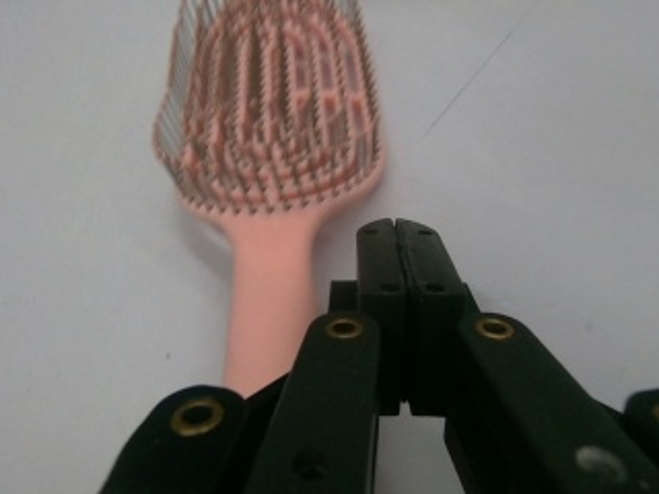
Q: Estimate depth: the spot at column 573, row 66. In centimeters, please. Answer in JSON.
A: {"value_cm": 17.3}
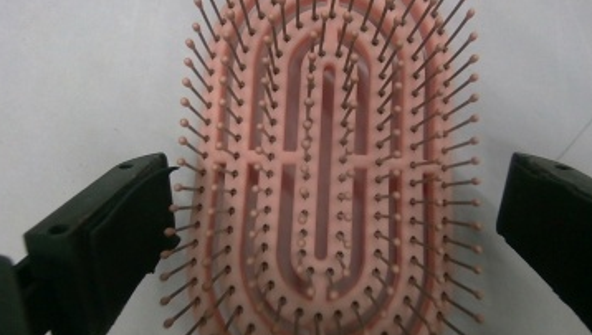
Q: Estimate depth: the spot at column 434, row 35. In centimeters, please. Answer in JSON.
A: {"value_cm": 9.9}
